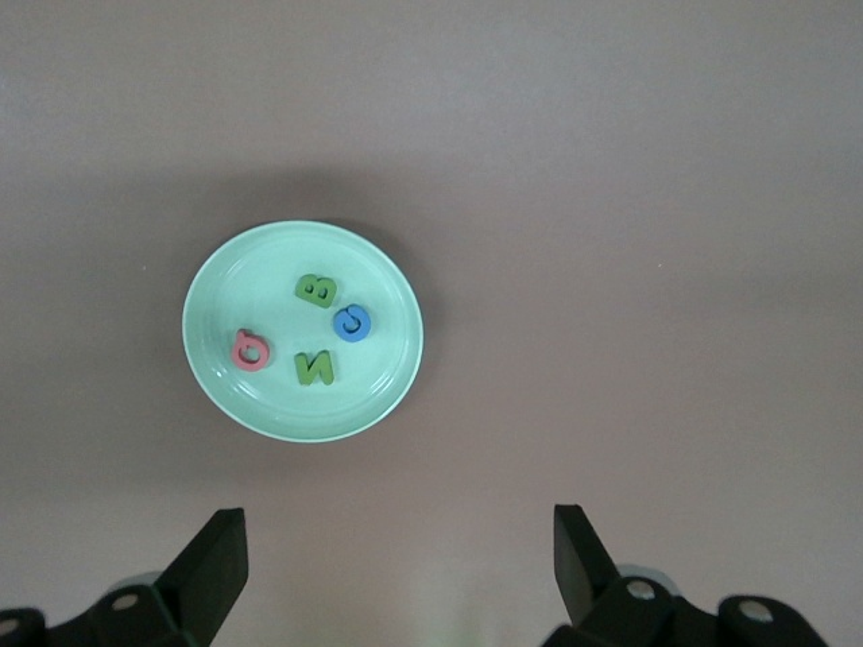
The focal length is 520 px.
is the small green letter at [321, 364] more right than the gripper fingers
No
is the light green plate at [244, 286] more right than the gripper fingers
No
What's the vertical misalignment between the gripper heading and the light green plate, seen in the wrist cam? Tell me briefly.
Approximately 60 mm up.
Robot self-check: advance 100 mm in gripper direction; still short of the light green plate?
Yes
